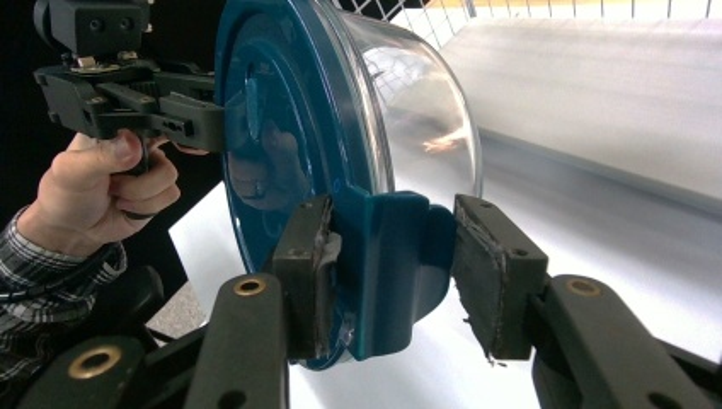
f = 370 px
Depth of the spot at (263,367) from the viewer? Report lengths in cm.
5.0 cm
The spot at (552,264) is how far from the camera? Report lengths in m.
0.240 m
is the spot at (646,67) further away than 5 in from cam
yep
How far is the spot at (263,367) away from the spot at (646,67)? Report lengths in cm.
34.6 cm
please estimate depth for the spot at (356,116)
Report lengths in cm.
9.2 cm
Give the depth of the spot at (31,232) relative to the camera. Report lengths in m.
0.263 m
